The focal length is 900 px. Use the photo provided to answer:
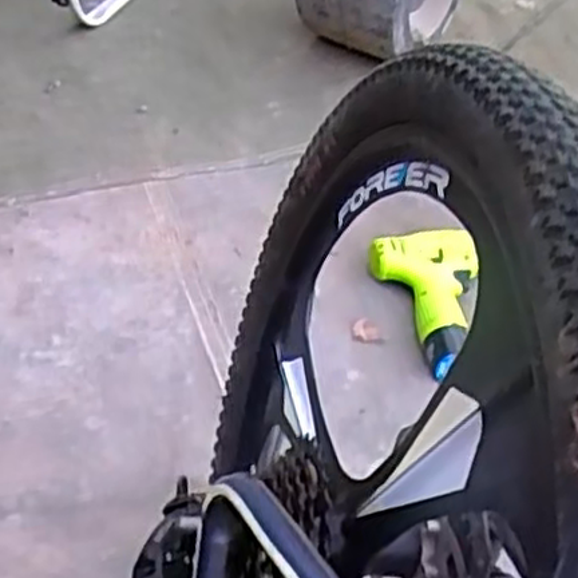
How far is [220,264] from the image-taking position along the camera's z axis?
3.281 ft

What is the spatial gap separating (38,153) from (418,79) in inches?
29.57

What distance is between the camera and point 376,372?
88.5cm

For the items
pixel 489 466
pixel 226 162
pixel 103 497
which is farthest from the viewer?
pixel 226 162

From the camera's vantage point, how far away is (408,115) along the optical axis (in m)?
0.461

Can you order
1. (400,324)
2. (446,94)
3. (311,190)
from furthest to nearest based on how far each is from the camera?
(400,324) → (311,190) → (446,94)

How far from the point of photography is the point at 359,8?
1.068 meters

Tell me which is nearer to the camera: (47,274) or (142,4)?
(47,274)

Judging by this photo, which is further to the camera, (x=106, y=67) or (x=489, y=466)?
(x=106, y=67)

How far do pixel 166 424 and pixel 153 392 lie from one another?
0.146ft

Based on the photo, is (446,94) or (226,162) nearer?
(446,94)

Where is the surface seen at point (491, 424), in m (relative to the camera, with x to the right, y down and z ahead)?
(0.082, 0.055, 0.363)

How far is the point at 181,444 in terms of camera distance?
0.830 metres

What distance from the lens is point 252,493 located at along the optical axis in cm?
41.9

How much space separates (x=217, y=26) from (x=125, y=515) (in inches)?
27.51

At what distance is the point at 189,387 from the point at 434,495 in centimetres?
51.0

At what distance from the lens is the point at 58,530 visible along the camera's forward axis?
0.776m

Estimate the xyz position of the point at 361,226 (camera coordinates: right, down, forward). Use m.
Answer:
(0.080, -0.068, 0.979)

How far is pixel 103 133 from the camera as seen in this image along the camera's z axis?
1110 mm

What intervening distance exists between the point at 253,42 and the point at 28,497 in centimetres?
67.9

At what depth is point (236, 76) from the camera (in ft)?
3.857

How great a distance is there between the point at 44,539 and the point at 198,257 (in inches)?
14.03

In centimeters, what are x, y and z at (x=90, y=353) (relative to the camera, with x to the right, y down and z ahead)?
(-19.9, 6.5, 90.7)
